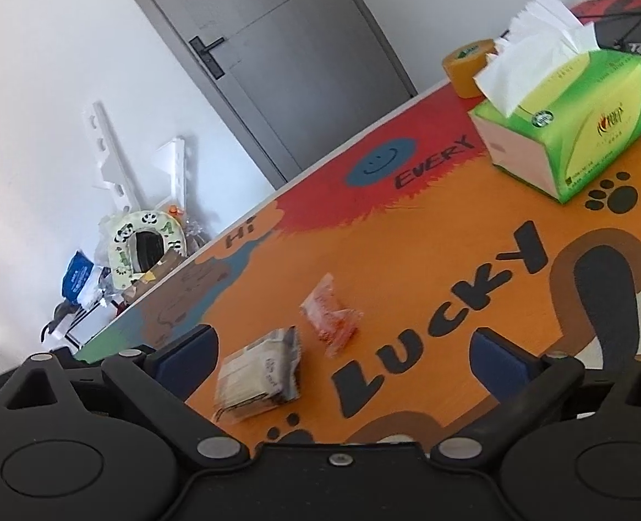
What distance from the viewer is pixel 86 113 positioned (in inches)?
62.54

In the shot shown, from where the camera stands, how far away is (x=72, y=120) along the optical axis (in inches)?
62.54

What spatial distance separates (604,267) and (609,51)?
168 millimetres

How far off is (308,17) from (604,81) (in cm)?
170.9

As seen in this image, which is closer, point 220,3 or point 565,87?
point 565,87

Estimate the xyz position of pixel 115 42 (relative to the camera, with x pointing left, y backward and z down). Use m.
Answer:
(0.929, -1.475, -0.947)

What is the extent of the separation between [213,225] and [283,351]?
5.815 ft

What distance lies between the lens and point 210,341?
12.9 cm

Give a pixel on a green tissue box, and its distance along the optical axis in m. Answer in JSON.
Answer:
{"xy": [571, 122], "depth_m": 0.210}

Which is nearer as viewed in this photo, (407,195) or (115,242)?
(407,195)

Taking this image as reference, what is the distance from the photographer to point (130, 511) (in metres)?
0.043

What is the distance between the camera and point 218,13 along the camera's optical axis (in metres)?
1.517

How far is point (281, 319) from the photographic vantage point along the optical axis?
34.5 cm

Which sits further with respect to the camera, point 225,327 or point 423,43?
point 423,43

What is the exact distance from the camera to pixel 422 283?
0.276 m

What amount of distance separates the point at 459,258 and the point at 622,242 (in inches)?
4.41

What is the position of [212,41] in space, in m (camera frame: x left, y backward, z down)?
(0.485, -1.571, -0.944)

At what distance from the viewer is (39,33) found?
135.7 centimetres
